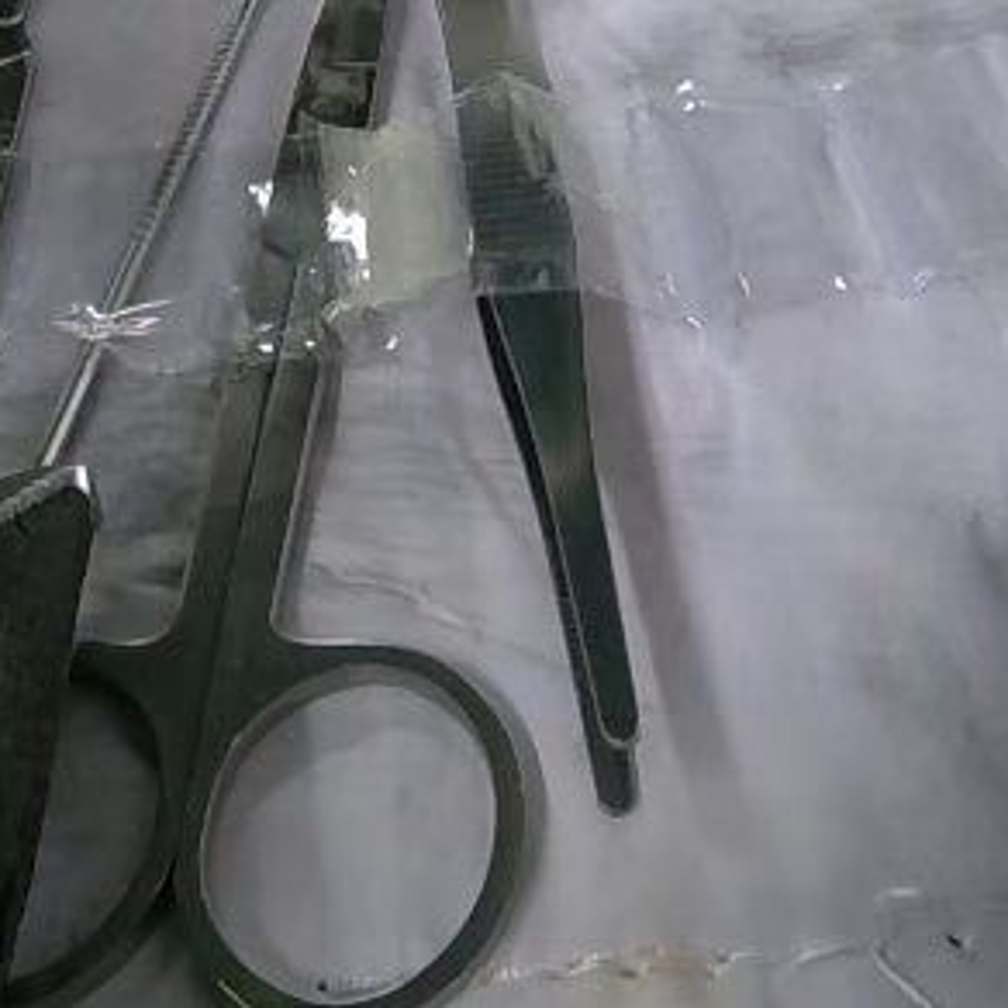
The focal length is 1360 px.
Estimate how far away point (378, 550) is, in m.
0.103
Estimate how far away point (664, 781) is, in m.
0.089
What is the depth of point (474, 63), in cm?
13.1
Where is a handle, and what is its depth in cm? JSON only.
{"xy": [298, 671], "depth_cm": 9.5}
